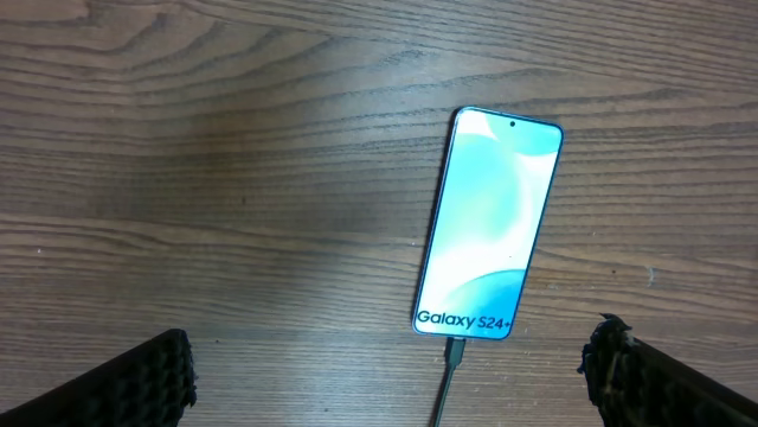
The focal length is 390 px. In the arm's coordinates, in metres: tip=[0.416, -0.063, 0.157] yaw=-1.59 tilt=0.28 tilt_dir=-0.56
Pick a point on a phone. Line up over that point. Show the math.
Phone: pixel (503, 147)
Spot straight below the gripper: (343, 211)
Error right in the picture ≈ 0.102 m
Error up in the picture ≈ 0.042 m
Picture right, in the arm's axes = (cos(yaw), sin(yaw)) = (cos(-1.59), sin(-1.59)) = (-0.019, -1.000)
Picture up, in the arm's axes = (-sin(yaw), cos(yaw)) = (1.000, -0.019)
Move = error right * picture right + error up * picture up = 0.102 * (-0.019, -1.000) + 0.042 * (1.000, -0.019) = (0.040, -0.103) m
Goal = tip + move = (0.416, -0.063) + (0.040, -0.103) = (0.456, -0.166) m
Length of the move = sqrt(0.040^2 + (-0.103)^2) = 0.110 m
Lined up to begin with (within 0.02 m)? 0.110 >= 0.02, so no
